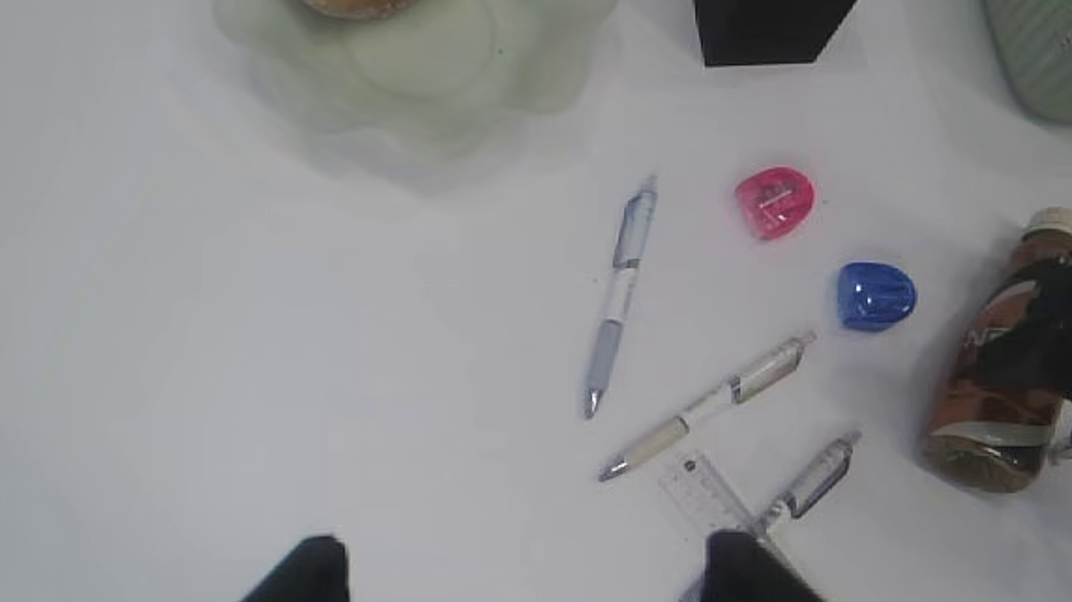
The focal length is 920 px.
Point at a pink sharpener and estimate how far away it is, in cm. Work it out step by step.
Location: (776, 199)
Edge pixels: (746, 216), (809, 185)
Size in pixels = sqrt((809 - 746)^2 + (216 - 185)^2) = 70 px
True size: about 3.9 cm
Depth = focal length * true size / size in pixels = 920 * 3.9 / 70 = 51.3 cm
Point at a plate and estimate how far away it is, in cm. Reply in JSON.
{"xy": [497, 42], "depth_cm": 55.0}
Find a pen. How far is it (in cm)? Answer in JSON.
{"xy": [640, 210], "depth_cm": 52.3}
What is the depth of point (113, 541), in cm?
45.7
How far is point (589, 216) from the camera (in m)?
0.528
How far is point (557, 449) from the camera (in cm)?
48.9
